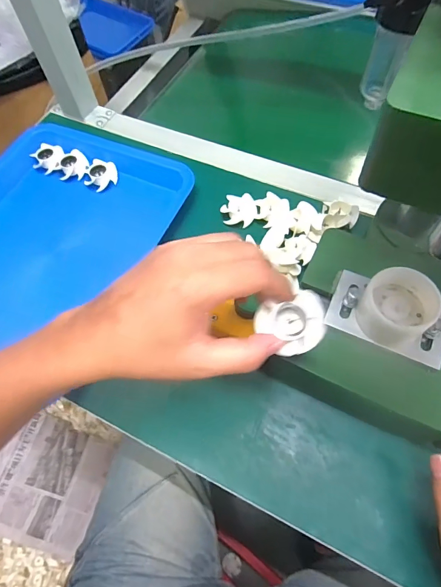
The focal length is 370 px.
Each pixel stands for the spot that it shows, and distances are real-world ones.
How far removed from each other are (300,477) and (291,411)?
5.9 cm

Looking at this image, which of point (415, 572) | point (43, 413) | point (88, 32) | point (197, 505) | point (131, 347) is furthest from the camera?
point (88, 32)

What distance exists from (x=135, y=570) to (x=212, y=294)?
415 millimetres

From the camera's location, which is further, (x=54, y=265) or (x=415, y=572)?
(x=54, y=265)

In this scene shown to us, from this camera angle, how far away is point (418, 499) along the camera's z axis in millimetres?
320

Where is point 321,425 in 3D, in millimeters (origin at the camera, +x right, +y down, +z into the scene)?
(97, 127, 360)

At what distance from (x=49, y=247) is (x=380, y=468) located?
1.698 feet

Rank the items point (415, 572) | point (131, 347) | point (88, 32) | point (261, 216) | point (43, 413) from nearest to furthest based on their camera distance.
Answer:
point (131, 347) → point (415, 572) → point (261, 216) → point (43, 413) → point (88, 32)

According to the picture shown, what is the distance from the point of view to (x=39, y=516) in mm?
818

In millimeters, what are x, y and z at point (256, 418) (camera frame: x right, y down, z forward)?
(35, 123, 365)

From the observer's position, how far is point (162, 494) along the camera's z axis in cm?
49.8

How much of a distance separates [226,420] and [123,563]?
0.242 m

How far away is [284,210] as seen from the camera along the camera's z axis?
457 mm

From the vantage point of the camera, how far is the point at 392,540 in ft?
1.024

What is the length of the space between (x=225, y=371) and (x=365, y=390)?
0.560ft

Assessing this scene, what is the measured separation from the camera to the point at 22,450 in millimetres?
877

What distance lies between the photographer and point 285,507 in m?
0.332

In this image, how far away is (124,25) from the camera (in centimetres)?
164.7

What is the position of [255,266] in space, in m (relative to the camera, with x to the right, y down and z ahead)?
(0.021, -0.016, 0.218)

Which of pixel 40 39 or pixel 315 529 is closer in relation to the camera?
pixel 315 529

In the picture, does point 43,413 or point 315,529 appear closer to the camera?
point 315,529

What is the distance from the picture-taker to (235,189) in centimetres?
47.3

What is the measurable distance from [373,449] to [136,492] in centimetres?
31.5
